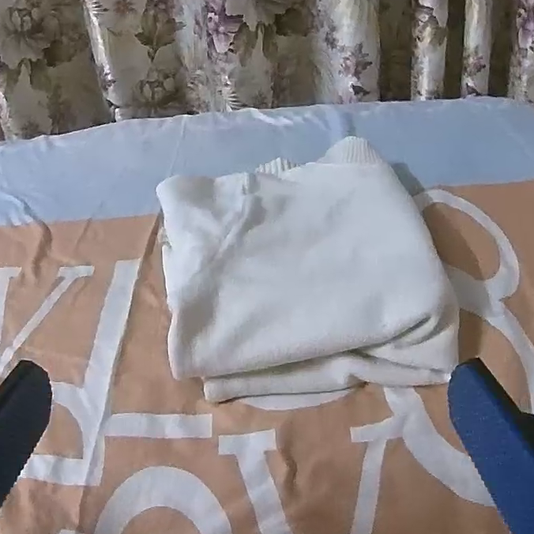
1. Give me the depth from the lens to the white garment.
31.3 cm
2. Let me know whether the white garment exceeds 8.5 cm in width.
yes
